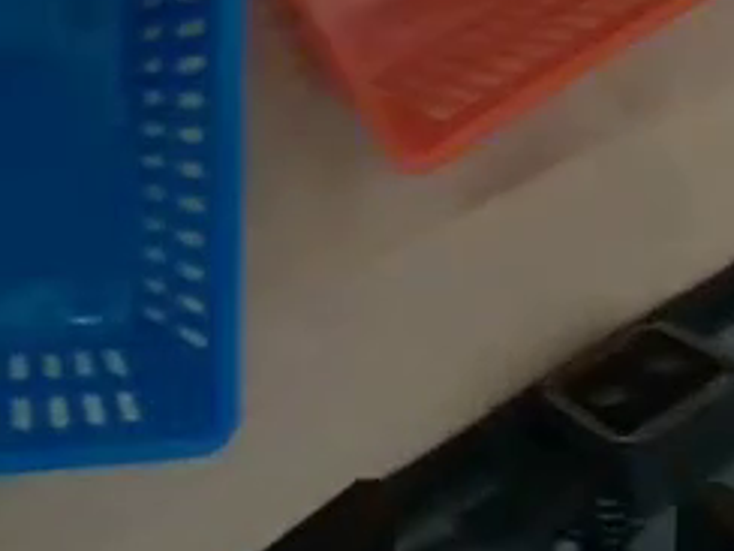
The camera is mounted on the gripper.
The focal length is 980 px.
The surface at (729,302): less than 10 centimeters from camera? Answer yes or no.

No

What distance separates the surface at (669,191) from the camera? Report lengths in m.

Estimated at 0.30 meters.

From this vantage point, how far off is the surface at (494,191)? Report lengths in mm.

The depth is 282 millimeters.

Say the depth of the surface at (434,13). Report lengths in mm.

I'd estimate 263 millimeters.

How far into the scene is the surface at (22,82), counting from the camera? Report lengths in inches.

About 9 inches from the camera.

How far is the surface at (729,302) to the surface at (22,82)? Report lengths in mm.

roughly 224 millimeters

